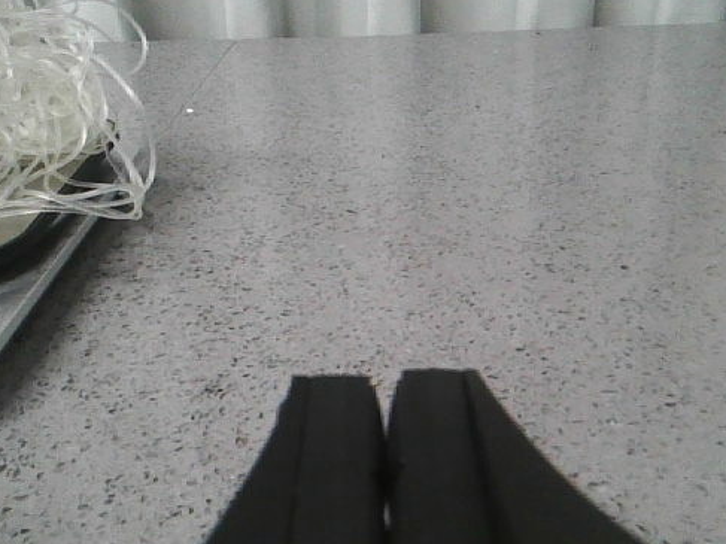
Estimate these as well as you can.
Operator: the depth at the spot at 75,301?
Robot: roughly 30 centimeters
Operator: What distance is the spot at 152,42 from the camera at?
Robot: roughly 67 centimeters
Operator: How far off is the spot at 524,482 from whoever took this picture?
Robot: roughly 8 centimeters
Operator: Find the depth of the spot at 571,514.
Robot: roughly 7 centimeters
Operator: Find the depth of the spot at 117,400.
Robot: roughly 25 centimeters
Operator: what's the real distance the spot at 571,514 to the spot at 152,42
Robot: roughly 68 centimeters
Operator: Measure the straight-line distance from the spot at 363,243 to the spot at 701,185.
Robot: roughly 18 centimeters
Operator: Depth of the spot at 363,243 from the viewer?
Robot: roughly 33 centimeters
